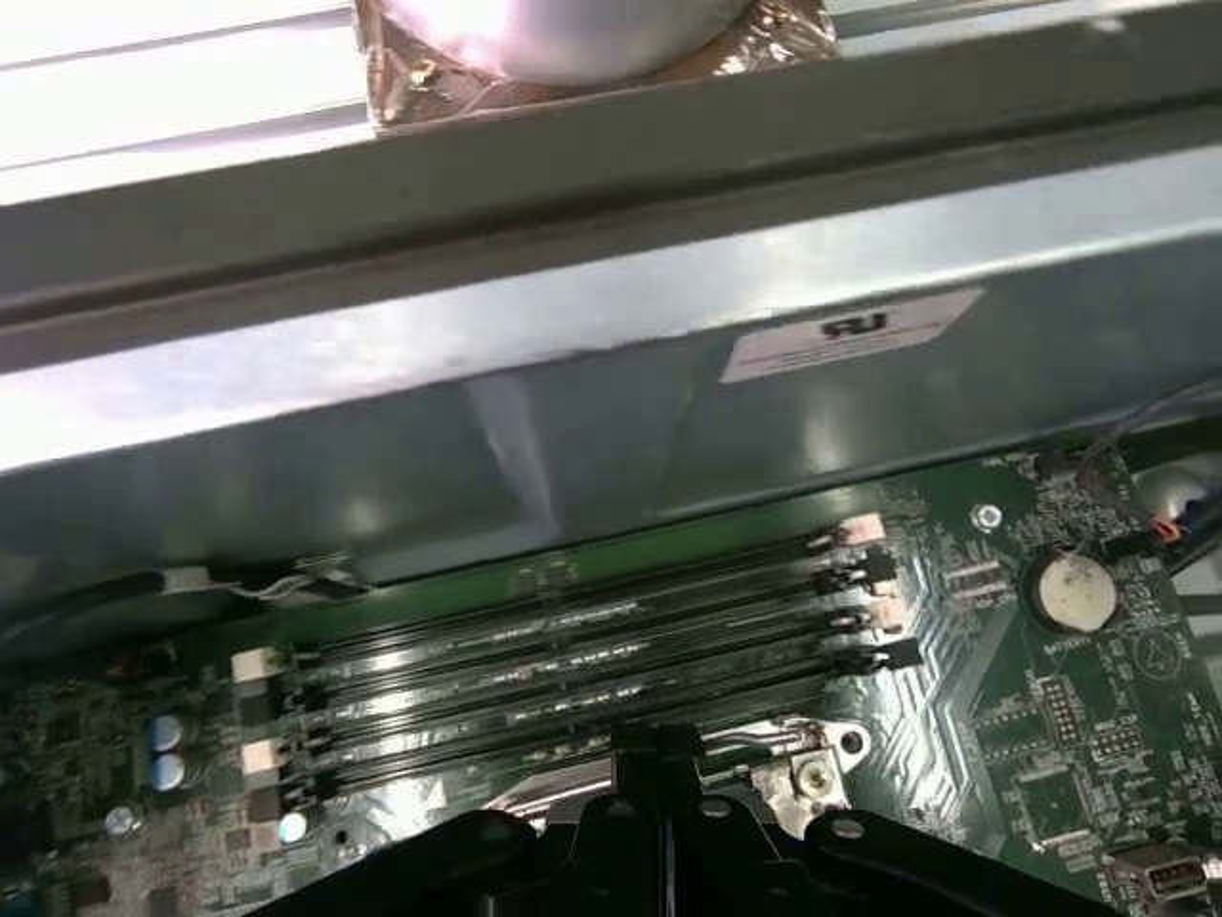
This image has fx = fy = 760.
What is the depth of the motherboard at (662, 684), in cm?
19.5
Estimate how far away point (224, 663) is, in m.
0.191
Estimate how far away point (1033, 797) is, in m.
0.187
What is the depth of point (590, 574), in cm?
19.7
